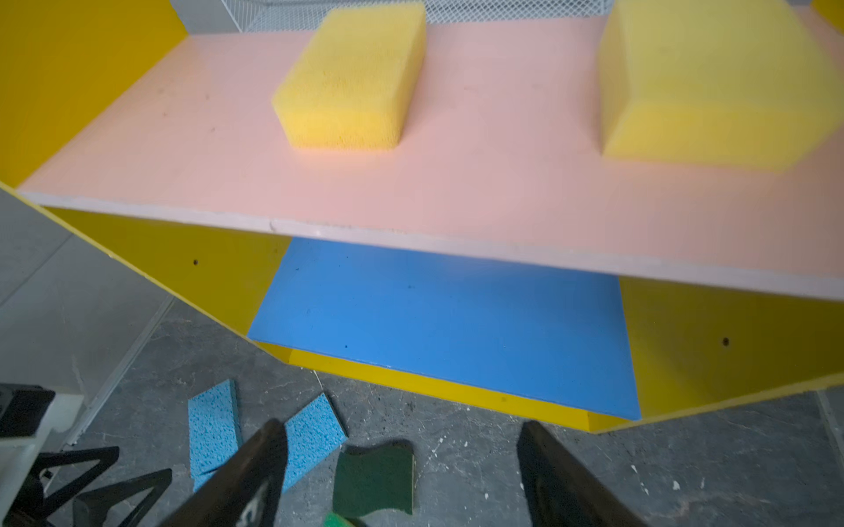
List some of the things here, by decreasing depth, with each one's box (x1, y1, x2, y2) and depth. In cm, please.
- blue sponge: [188, 379, 241, 489], 47.5 cm
- blue sponge: [283, 393, 347, 491], 45.8 cm
- dark green scouring pad: [333, 443, 415, 519], 41.2 cm
- yellow sponge: [272, 3, 426, 149], 15.7 cm

